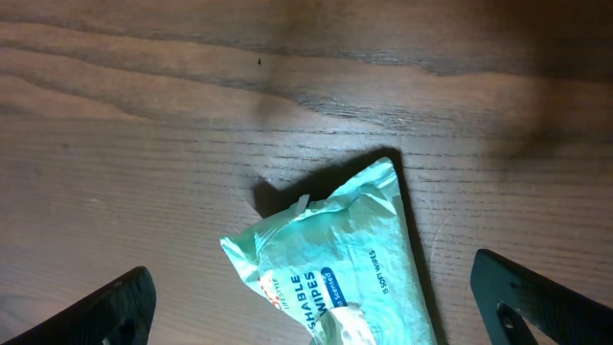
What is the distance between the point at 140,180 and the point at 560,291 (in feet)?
0.56

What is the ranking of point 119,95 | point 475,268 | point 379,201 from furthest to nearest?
point 119,95
point 379,201
point 475,268

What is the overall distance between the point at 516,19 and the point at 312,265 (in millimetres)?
101

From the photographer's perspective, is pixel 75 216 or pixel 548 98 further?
pixel 75 216

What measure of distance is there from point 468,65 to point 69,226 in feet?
0.80

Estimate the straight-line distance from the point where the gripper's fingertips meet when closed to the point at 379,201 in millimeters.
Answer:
41

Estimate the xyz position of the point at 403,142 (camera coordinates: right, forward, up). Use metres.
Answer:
(0.037, 0.113, 0.010)

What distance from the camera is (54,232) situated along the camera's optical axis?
0.21 meters

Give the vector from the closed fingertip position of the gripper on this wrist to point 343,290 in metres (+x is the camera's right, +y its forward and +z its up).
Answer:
(0.015, 0.023, -0.011)

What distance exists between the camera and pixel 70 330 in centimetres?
6.3

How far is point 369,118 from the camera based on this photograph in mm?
112

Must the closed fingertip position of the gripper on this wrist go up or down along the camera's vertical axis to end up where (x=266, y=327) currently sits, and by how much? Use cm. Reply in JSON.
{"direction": "down", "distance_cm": 6.7}

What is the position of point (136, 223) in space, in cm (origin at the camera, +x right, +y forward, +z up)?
(-9.9, 18.3, -3.1)

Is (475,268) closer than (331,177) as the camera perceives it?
Yes

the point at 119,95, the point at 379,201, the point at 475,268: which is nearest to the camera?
the point at 475,268

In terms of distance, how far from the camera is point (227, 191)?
0.490 feet

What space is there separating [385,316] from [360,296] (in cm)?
1.8

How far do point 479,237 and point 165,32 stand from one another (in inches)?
5.78

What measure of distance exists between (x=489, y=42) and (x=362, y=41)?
37mm

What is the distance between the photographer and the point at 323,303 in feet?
0.39

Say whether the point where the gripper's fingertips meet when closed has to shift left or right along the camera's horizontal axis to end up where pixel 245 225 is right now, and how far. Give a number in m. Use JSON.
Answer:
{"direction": "left", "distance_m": 0.029}

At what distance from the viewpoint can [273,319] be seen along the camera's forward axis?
195 millimetres

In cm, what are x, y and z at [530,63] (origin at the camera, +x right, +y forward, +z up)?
(6.7, 9.1, 3.2)

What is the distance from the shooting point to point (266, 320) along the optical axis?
19.8 centimetres

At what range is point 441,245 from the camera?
13.2 cm

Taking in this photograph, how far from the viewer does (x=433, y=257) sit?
13.7 cm

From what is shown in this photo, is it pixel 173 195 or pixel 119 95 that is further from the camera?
pixel 173 195
